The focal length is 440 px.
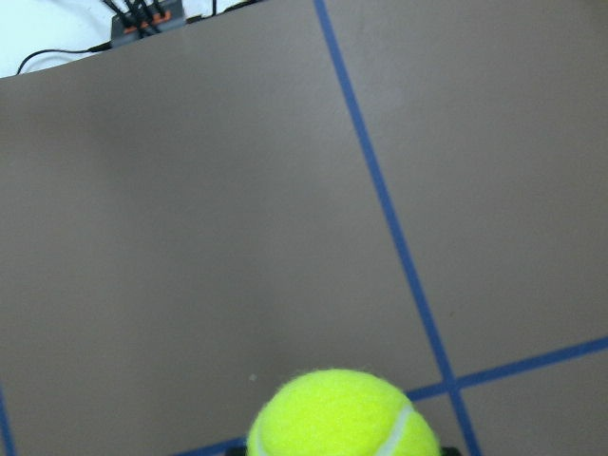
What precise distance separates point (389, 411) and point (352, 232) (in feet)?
0.932

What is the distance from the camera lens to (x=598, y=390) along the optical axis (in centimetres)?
36.2

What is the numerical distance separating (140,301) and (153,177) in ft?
0.418

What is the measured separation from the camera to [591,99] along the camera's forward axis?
0.378 meters

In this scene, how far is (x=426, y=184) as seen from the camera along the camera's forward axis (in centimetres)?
40.4

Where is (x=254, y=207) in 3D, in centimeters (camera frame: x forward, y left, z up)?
(43.0, 4.9, 1.8)

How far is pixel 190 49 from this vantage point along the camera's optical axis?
45.3cm

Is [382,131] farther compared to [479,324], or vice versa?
[382,131]

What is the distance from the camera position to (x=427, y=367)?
0.386m

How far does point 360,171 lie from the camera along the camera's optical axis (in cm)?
40.5

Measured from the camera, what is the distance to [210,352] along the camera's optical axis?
16.64 inches

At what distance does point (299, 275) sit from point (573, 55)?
0.312 meters

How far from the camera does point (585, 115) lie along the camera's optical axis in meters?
0.379

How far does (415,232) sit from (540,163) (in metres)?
0.122

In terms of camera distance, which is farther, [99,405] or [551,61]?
[99,405]

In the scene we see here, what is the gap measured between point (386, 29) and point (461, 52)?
73 mm

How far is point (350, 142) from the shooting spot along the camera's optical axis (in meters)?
0.406

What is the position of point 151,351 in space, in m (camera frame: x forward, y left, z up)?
(0.430, 0.150, -0.123)

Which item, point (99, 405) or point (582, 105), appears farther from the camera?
point (99, 405)

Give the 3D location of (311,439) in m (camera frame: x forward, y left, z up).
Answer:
(0.126, -0.002, -0.061)

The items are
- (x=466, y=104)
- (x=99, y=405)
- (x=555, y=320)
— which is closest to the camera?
(x=555, y=320)

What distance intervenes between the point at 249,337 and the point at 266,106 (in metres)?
0.226

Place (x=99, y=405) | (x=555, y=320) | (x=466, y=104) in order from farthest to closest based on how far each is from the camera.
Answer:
(x=99, y=405) > (x=466, y=104) > (x=555, y=320)
